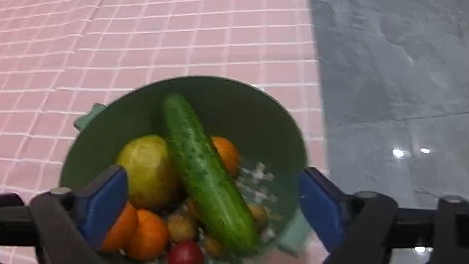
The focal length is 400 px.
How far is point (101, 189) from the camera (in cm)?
10.9
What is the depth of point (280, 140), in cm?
33.0
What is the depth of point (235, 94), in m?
0.354
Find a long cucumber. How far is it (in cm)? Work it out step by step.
Position in the image: (207, 174)
Edge pixels: (185, 188), (225, 166)
Apparent size = sqrt((225 - 185)^2 + (188 - 166)^2) = 46 px
Physical size ≈ 3.5 cm
Depth = focal length * physical size / apparent size = 400 * 3.5 / 46 = 30.4 cm
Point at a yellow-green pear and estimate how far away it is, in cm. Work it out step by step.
Position in the image: (149, 168)
Edge pixels: (137, 137), (162, 209)
Apparent size = sqrt((162 - 137)^2 + (209 - 137)^2) = 76 px
Physical size ≈ 6.7 cm
Depth = focal length * physical size / apparent size = 400 * 6.7 / 76 = 35.3 cm
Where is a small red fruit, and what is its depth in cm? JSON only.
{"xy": [186, 255], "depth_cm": 30.0}
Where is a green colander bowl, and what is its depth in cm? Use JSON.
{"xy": [283, 132], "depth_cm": 32.3}
